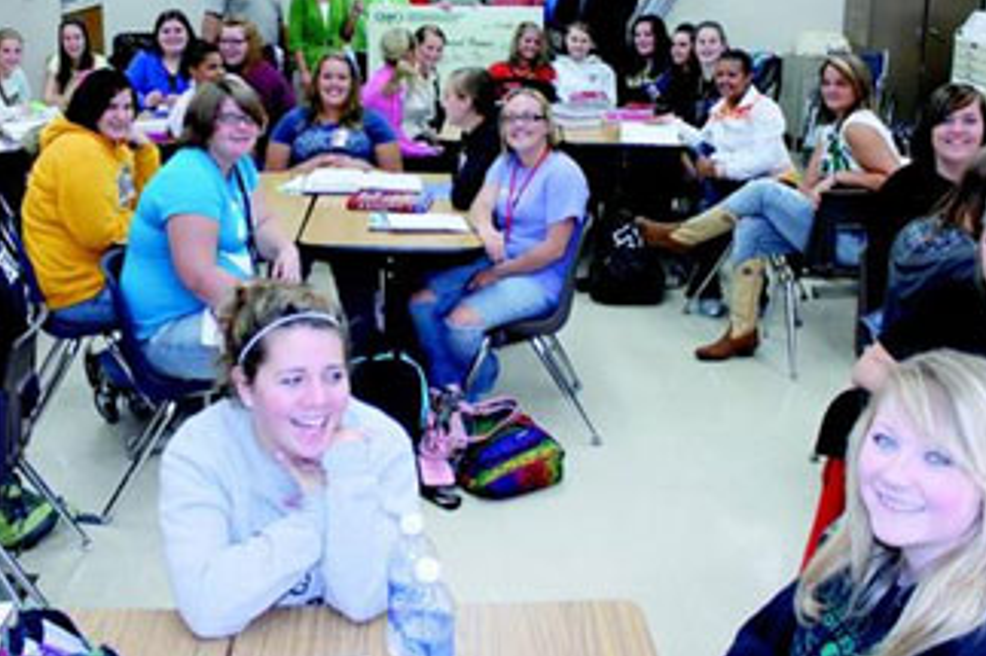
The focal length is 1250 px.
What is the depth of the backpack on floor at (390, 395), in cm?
390.0
